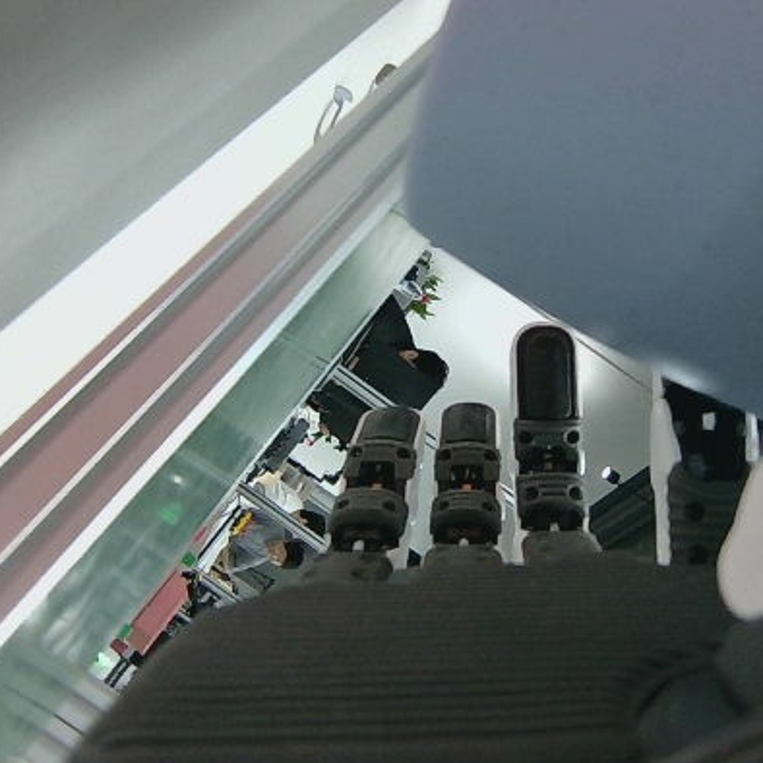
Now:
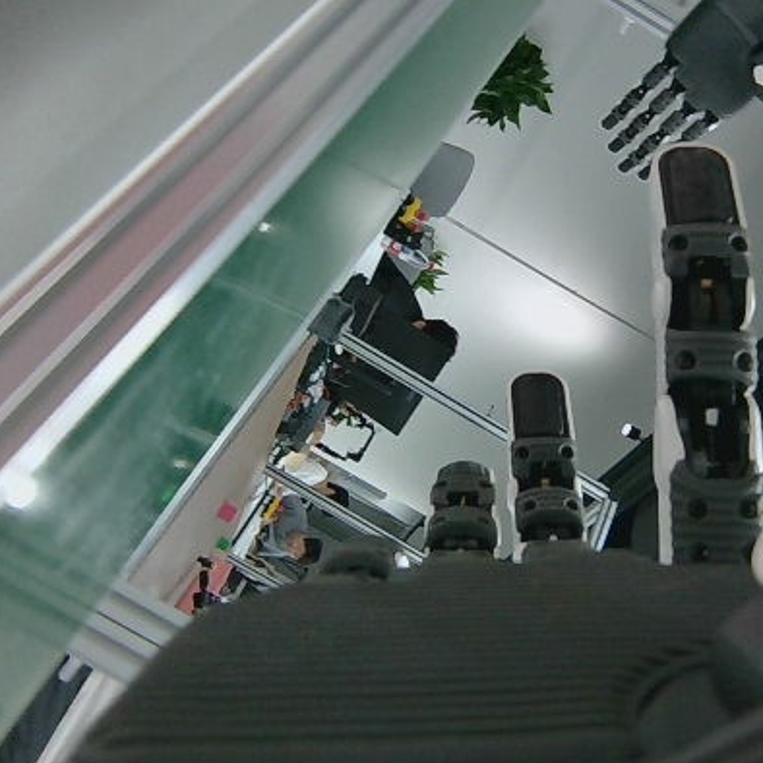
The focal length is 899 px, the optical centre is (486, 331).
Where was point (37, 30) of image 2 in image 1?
[27, 103]
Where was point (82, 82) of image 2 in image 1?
[72, 150]
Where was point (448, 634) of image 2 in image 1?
on the gripper
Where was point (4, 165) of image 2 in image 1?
out of view
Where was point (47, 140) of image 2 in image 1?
[29, 208]
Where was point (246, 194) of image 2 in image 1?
[224, 351]
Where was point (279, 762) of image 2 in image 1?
on the gripper
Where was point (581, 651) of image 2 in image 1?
on the gripper
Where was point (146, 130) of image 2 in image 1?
[138, 192]
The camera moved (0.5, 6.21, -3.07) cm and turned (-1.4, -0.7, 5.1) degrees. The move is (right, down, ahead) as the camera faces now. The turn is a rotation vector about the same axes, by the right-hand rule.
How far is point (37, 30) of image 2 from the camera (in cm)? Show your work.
Match in image 1: (27, 103)
Lens distortion: small
Without the rotation = (27, 103) rotated by (1.4, 0.7, -5.1) degrees = (19, 122)
Shift in y = 122 − 30 = 92 px
Pixels from centre = 122 − 331 = -209 px
Depth = (focal length × move down − pixels from centre × move ahead) ÷ shift = (899 × 6.21 − (-209) × (-3.07)) ÷ 92 = (5582.79 − 641.63) ÷ 92 = 4941.16 ÷ 92 = 53.7 cm
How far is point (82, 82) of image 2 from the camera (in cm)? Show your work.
Match in image 1: (72, 150)
Lens distortion: small
Without the rotation = (72, 150) rotated by (1.4, 0.7, -5.1) degrees = (68, 165)
Shift in y = 165 − 82 = 83 px
Pixels from centre = 165 − 331 = -166 px
Depth = (focal length × move down − pixels from centre × move ahead) ÷ shift = (899 × 6.21 − (-166) × (-3.07)) ÷ 83 = (5582.79 − 509.62) ÷ 83 = 5073.17 ÷ 83 = 61.1 cm
